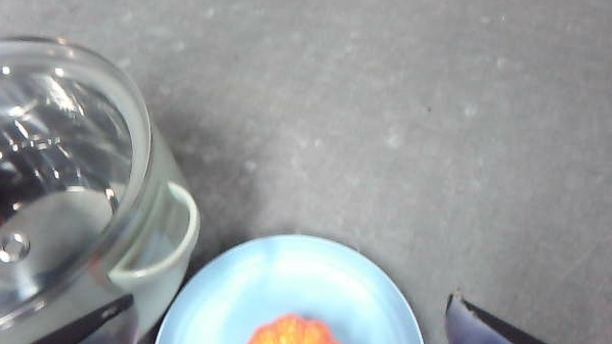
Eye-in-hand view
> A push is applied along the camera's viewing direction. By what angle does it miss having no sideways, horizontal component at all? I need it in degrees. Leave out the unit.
34
